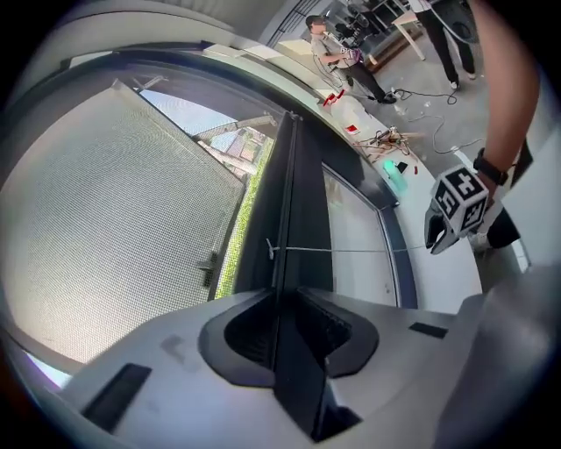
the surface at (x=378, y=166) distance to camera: 76.8 centimeters
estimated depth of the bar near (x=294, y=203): 14.9 centimeters
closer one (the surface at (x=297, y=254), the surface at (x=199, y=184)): the surface at (x=297, y=254)
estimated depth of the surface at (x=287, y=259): 12.1 centimeters
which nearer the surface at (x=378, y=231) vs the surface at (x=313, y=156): the surface at (x=313, y=156)
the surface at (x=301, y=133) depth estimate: 24.7 centimeters
